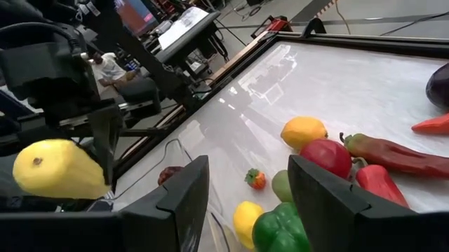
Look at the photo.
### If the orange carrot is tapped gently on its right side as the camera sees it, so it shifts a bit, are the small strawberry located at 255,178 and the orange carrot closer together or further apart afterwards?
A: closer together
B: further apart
A

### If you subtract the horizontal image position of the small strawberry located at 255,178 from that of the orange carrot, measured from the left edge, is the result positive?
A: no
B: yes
B

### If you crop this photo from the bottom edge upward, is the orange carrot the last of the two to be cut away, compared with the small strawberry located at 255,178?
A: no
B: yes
B

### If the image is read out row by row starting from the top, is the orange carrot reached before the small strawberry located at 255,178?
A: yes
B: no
A

